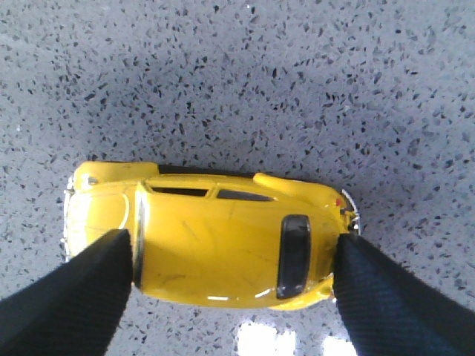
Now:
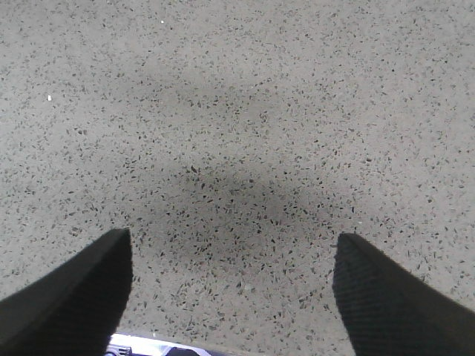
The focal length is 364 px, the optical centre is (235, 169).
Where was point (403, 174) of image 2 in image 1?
out of view
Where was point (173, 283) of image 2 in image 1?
out of view
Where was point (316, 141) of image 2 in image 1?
out of view
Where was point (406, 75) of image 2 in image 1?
out of view
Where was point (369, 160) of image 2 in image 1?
out of view
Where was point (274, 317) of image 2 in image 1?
out of view
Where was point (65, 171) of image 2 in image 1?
out of view
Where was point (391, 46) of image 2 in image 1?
out of view
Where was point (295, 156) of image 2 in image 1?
out of view
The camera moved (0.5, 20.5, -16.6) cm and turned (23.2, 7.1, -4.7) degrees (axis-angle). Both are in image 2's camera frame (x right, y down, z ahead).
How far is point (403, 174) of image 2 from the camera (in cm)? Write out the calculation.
Same point in image 1: out of view, so can't triangulate
Depth ≈ 24.5 cm
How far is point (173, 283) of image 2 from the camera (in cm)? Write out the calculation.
Same point in image 1: out of view, so can't triangulate
Depth ≈ 22.4 cm
